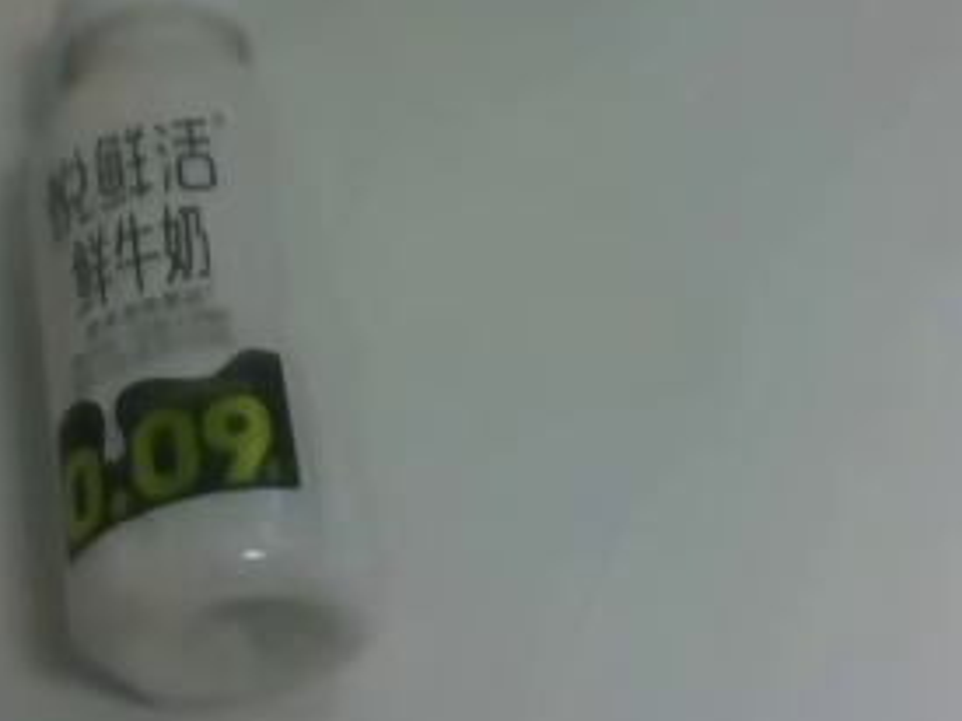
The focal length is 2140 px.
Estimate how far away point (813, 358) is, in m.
0.433
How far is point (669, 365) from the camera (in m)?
0.431
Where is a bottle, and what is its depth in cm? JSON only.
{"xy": [208, 582], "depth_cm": 35.2}
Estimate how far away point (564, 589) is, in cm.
40.3
